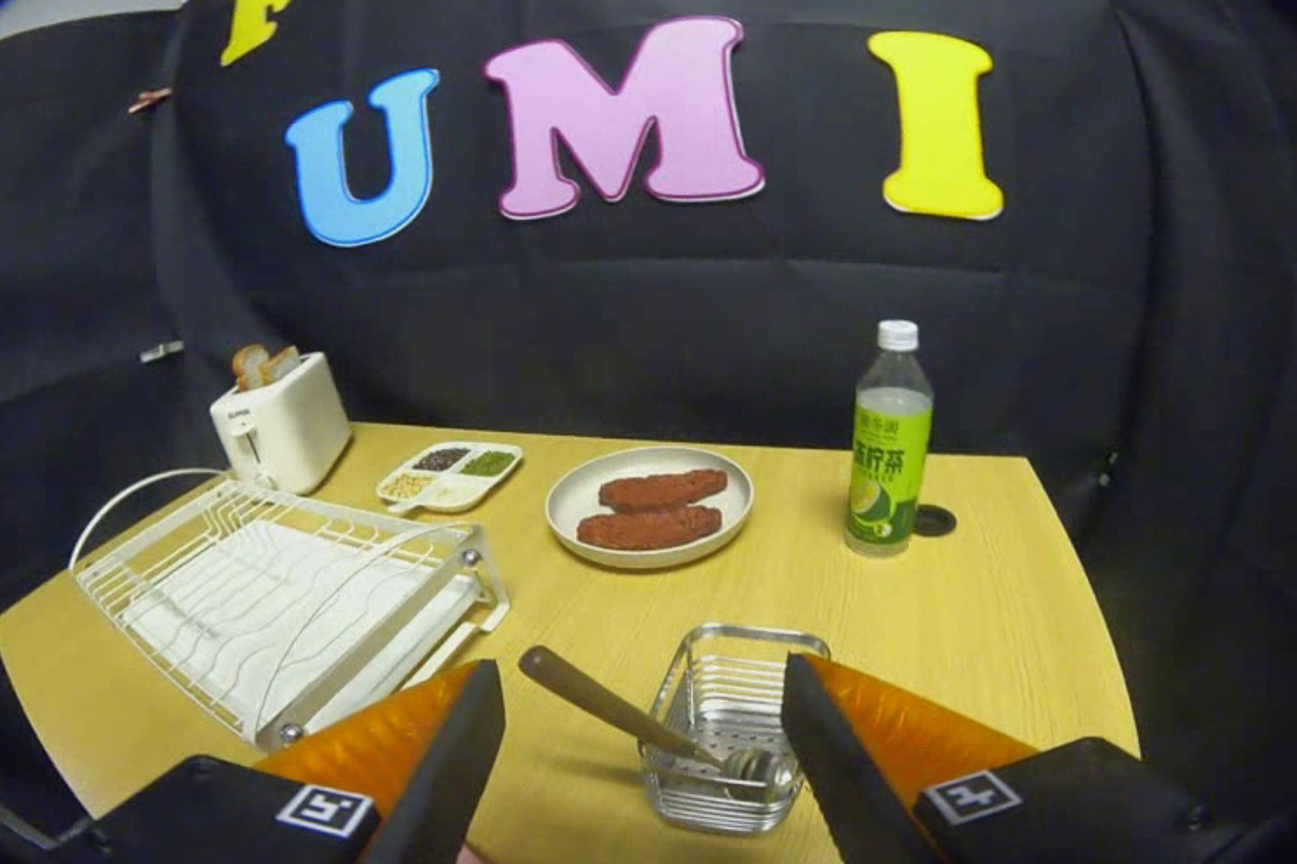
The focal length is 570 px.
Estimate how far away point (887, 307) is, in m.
0.65
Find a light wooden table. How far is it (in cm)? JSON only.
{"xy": [979, 610], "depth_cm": 35.7}
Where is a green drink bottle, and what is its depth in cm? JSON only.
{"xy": [890, 439], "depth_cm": 39.8}
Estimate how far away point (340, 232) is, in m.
0.76
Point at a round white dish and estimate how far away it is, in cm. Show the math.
Location: (570, 504)
Edge pixels: (545, 508), (751, 508)
Span in pixels = 751 − 545 = 206 px
True span ≈ 19.6 cm
Distance from the camera = focal length × true span ÷ span in pixels = 570 × 19.6 ÷ 206 = 54.2 cm
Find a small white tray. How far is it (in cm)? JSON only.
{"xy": [451, 474], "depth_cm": 62.8}
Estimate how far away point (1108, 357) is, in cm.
60.1
